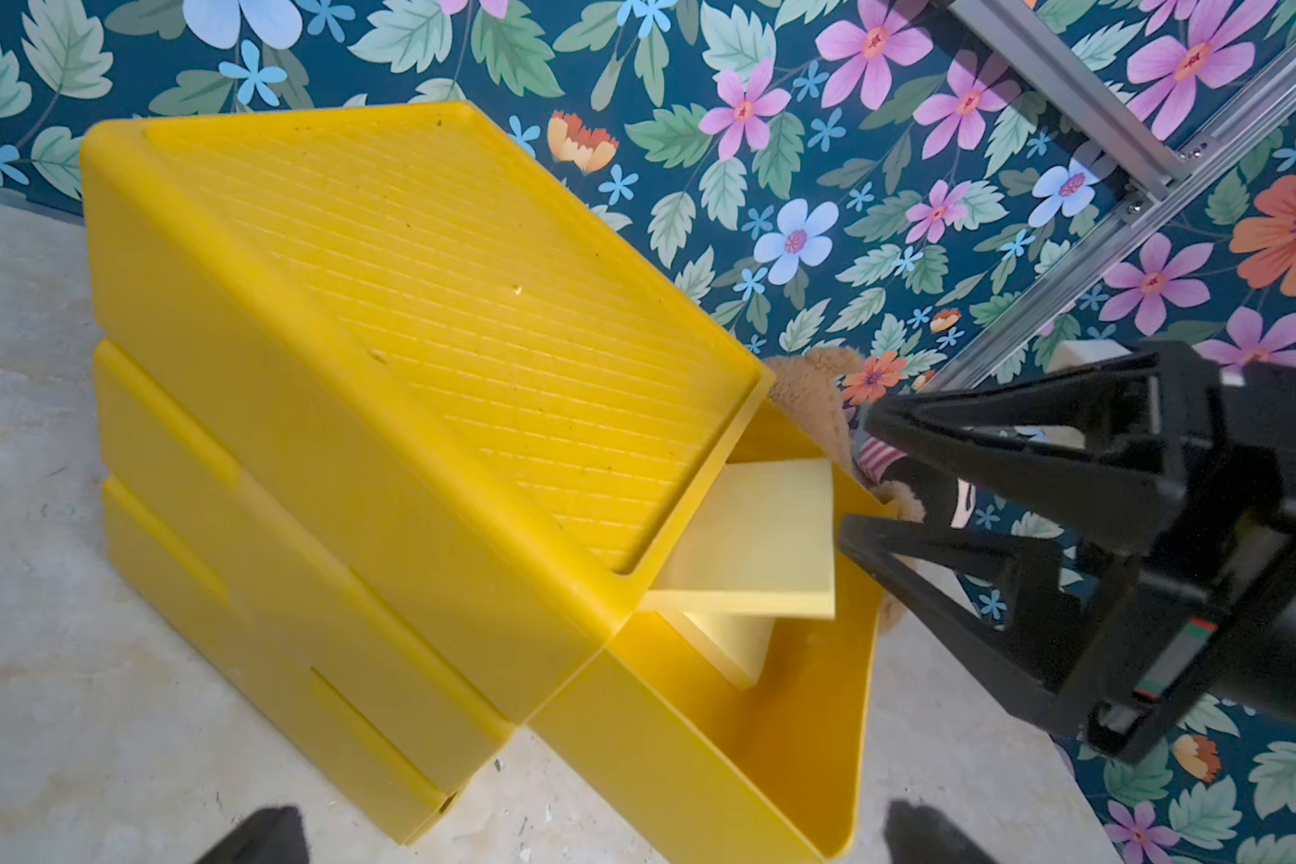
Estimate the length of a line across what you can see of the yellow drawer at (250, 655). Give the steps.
Actual size: about 19.4 cm
Opposite edges: (106, 519), (430, 824)
Size in pixels = sqrt((430 - 106)^2 + (824 - 519)^2) = 445 px
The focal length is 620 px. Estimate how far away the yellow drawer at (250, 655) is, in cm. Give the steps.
Distance from the camera = focal length * actual size / size in pixels = 620 * 19.4 / 445 = 27.0 cm
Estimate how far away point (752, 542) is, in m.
0.226
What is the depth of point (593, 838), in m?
0.362
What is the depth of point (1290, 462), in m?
0.130
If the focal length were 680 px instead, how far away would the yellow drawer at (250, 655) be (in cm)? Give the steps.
Distance from the camera = focal length * actual size / size in pixels = 680 * 19.4 / 445 = 29.6 cm
